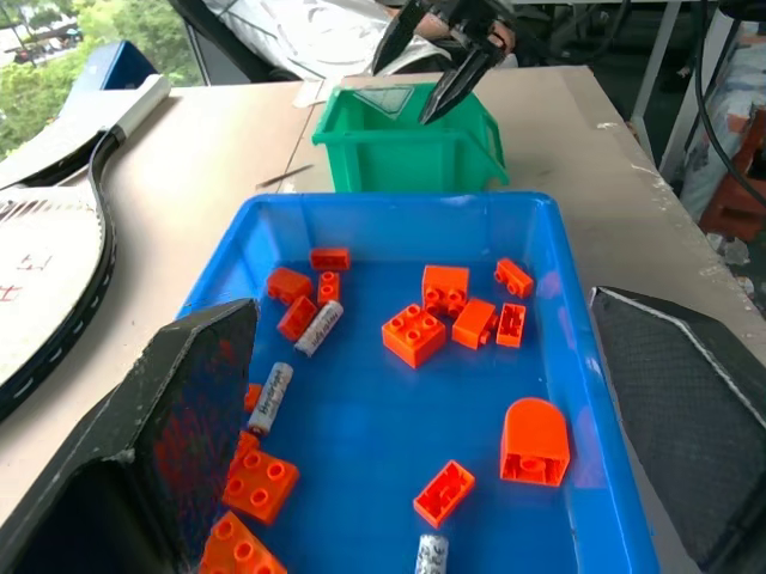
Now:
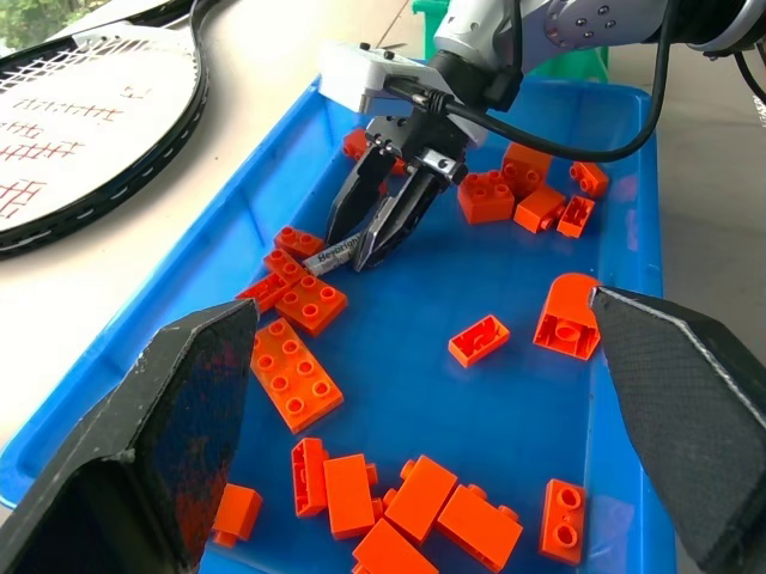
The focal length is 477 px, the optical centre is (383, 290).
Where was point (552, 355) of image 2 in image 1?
[522, 489]
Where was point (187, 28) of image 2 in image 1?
[85, 181]
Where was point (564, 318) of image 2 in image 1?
[526, 454]
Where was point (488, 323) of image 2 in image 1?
[451, 470]
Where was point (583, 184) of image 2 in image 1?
[510, 288]
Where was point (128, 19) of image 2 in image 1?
[23, 182]
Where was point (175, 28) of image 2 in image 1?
[70, 184]
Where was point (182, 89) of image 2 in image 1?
[87, 250]
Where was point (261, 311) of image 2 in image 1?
hidden
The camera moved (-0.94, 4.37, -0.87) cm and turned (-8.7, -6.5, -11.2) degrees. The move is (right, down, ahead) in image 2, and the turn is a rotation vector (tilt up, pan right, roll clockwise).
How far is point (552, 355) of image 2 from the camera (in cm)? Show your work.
Match in image 1: (522, 489)
Lens distortion: small
Corrected for the turn = (522, 489) rotated by (8.7, 6.5, 11.2) degrees = (539, 442)
Shift in y = 442 - 355 = 87 px
Pixels from centre = 442 - 290 = 152 px
Depth = (focal length * move down - pixels from centre * move ahead) / shift = (477 * 4.37 - 152 * (-0.87)) / 87 = (2084.49 - (-132.24)) / 87 = 2216.73 / 87 = 25.5 cm
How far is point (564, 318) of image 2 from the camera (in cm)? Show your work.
Match in image 1: (526, 454)
Lens distortion: small
Corrected for the turn = (526, 454) rotated by (8.7, 6.5, 11.2) degrees = (551, 411)
Shift in y = 411 - 318 = 93 px
Pixels from centre = 411 - 290 = 121 px
Depth = (focal length * move down - pixels from centre * move ahead) / shift = (477 * 4.37 - 121 * (-0.87)) / 93 = (2084.49 - (-105.27)) / 93 = 2189.76 / 93 = 23.5 cm
